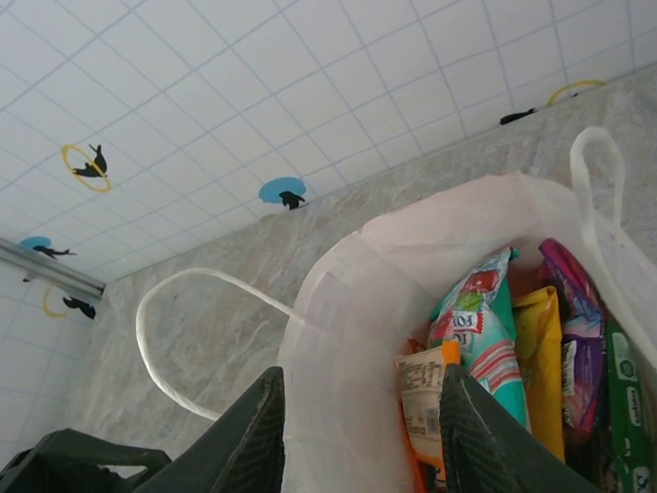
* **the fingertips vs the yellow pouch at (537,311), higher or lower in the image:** Lower.
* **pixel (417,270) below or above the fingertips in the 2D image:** Above.
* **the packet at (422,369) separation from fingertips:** 0.213m.
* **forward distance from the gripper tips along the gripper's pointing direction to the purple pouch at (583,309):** 0.158m.
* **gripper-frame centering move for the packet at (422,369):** Right: 0.042m, down: 0.142m.
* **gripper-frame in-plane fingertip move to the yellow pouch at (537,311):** Right: 0.119m, down: 0.103m.
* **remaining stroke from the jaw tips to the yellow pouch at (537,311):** 0.167m.
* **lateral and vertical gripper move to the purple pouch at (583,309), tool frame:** Right: 0.144m, down: 0.094m.
